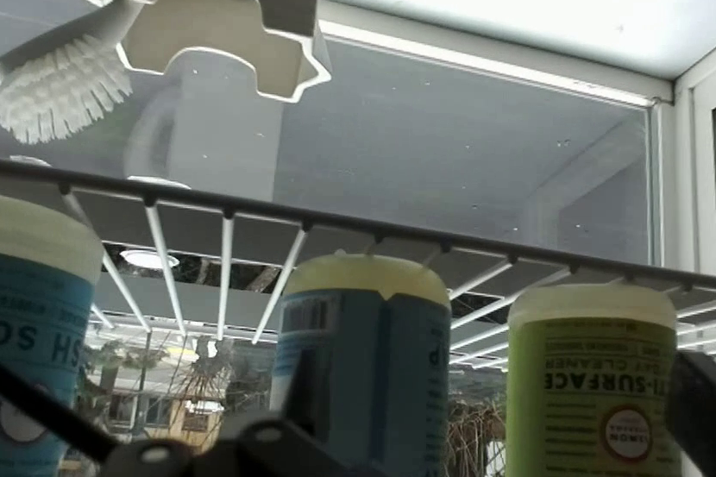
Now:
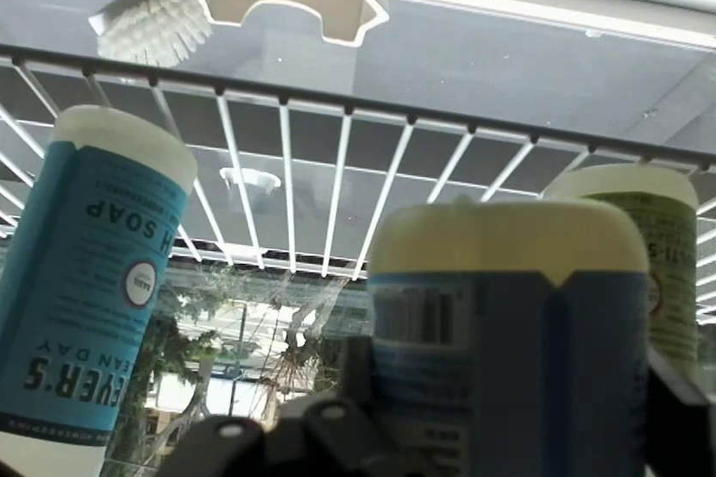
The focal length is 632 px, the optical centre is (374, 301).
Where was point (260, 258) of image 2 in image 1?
[183, 326]
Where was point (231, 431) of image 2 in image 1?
on the gripper
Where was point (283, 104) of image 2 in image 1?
[228, 215]
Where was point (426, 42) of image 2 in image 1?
[361, 84]
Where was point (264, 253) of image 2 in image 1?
[188, 323]
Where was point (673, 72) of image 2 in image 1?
[604, 126]
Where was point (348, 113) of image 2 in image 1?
[307, 227]
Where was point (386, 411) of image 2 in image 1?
moved
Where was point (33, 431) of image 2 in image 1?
out of view
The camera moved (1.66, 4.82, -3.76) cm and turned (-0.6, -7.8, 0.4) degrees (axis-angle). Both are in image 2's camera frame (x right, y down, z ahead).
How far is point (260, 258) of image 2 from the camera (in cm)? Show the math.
In image 1: (183, 326)
Lens distortion: small
Corrected for the turn = (183, 326) rotated by (0.6, 7.8, -0.4) degrees = (274, 320)
Shift in y = 320 - 258 = 62 px
Pixels from centre = 320 - 301 = 19 px
Depth = (focal length * move down - pixels from centre * move ahead) / shift = (632 * 4.82 - 19 * (-3.76)) / 62 = (3046.24 - (-71.44)) / 62 = 3117.68 / 62 = 50.3 cm
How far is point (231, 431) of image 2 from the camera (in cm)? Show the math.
In image 1: it moves with the camera, so can't triangulate
Depth ≈ 11.3 cm
